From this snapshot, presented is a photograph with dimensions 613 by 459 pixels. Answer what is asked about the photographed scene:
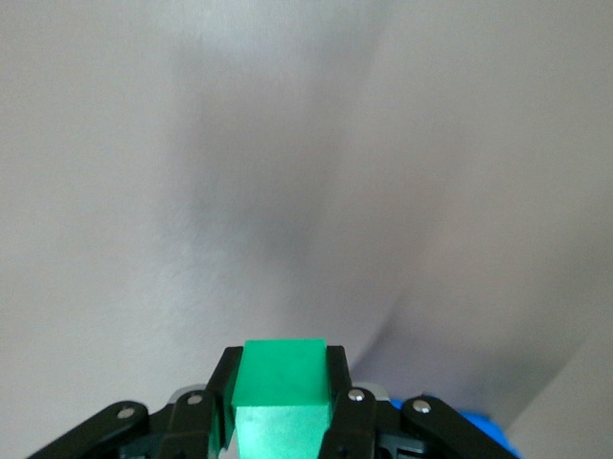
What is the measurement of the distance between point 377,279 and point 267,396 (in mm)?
247

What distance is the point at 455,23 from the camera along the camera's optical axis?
0.266 metres

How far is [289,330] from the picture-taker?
37.9cm

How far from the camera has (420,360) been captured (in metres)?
0.428

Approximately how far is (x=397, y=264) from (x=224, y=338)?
186 millimetres

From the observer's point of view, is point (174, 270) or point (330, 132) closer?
point (330, 132)

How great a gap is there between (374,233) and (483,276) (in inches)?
5.33

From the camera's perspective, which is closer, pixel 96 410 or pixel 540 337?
pixel 96 410

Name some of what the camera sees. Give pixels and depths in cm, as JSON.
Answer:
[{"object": "green cube", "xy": [282, 397], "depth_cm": 13.1}]

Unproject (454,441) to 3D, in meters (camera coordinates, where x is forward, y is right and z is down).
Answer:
(0.093, 0.037, 0.053)

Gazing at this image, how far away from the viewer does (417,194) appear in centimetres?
32.6

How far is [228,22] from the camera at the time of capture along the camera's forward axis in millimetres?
246

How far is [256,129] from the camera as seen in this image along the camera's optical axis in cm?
28.1

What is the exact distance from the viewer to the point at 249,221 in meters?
0.316

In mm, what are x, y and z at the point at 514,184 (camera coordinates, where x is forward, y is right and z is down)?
(335, 187, -43)

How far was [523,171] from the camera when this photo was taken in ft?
1.083

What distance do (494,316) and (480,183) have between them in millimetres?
170

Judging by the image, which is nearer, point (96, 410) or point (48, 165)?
point (48, 165)
